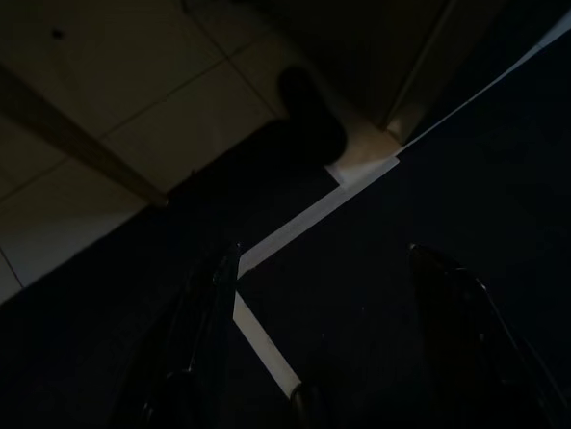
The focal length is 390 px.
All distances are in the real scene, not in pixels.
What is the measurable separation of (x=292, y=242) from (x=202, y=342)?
25.72 inches

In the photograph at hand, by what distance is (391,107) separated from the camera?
2.239 ft

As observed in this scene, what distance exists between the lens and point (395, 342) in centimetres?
67.7

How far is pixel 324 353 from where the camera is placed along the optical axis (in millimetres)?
673

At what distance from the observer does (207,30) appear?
2.826 feet

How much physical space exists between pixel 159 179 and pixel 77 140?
0.817 ft

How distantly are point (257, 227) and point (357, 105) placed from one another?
1.041ft

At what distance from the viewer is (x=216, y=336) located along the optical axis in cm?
8.3

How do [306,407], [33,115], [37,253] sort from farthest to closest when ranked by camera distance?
[37,253], [306,407], [33,115]

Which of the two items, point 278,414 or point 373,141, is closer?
point 278,414

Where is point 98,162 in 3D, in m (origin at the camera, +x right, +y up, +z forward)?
(-0.269, 0.075, 0.565)

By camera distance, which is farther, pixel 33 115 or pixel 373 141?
pixel 373 141

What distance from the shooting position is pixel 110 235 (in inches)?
28.96

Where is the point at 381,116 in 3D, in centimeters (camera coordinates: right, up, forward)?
(18.2, 18.5, 73.1)

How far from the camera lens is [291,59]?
84.0 cm

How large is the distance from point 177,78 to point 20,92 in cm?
42.8

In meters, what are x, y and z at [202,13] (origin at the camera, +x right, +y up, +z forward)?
(-0.186, 0.450, 0.873)

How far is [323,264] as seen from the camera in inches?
28.12

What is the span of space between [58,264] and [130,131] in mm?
289

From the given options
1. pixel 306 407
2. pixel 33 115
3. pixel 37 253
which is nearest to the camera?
pixel 33 115

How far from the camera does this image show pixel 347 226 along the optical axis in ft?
2.41

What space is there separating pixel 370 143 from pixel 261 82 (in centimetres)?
26.3
